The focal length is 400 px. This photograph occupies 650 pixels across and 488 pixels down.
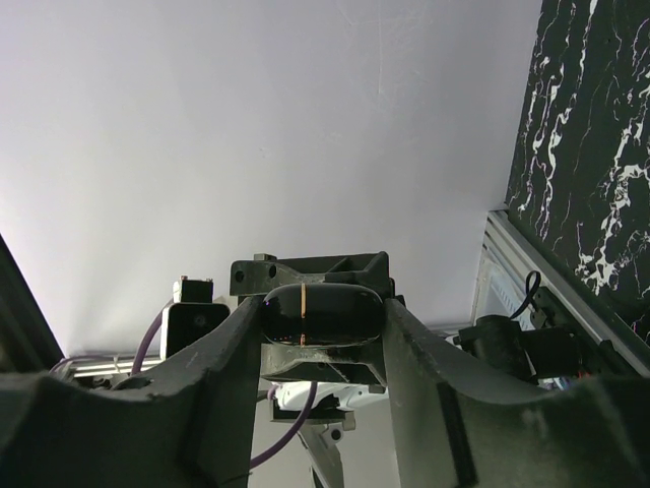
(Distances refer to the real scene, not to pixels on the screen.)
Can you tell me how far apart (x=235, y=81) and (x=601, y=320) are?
0.59 metres

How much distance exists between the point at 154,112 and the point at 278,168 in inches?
8.35

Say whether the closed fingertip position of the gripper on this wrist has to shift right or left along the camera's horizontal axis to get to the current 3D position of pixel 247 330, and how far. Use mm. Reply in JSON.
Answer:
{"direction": "left", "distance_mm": 20}

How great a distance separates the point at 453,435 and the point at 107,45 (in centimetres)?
69.0

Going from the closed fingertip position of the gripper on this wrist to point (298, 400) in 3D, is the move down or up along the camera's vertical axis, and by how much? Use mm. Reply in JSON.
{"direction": "down", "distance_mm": 173}

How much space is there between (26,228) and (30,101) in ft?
0.79

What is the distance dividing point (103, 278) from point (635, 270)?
857mm

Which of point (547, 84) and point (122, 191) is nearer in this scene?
point (547, 84)

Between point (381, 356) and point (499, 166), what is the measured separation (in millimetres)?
622

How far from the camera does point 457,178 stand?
0.71 m

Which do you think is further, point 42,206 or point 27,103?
point 42,206

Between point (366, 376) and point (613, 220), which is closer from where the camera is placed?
point (366, 376)

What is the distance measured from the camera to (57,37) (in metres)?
0.56

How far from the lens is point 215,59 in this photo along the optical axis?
1.927 ft

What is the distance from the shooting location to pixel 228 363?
0.281 feet

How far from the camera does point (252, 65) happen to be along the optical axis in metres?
0.59

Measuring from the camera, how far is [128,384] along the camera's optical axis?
0.07 meters

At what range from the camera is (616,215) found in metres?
0.43

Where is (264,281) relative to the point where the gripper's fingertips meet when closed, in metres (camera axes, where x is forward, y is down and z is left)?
(0.083, 0.000, 0.036)

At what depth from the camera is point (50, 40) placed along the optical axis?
560 millimetres

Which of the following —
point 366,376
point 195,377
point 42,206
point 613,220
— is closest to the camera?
point 195,377

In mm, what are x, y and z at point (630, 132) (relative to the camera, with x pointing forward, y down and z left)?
(401, -118, -307)

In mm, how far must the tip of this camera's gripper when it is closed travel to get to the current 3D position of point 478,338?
401

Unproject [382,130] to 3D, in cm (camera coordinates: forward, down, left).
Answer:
(65.7, -19.4, -8.8)

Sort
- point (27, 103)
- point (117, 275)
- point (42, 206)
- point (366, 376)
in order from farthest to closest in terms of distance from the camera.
point (117, 275), point (42, 206), point (27, 103), point (366, 376)

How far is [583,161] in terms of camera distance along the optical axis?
47.5cm

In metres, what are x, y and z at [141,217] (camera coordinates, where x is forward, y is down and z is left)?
(0.718, -0.057, 0.340)
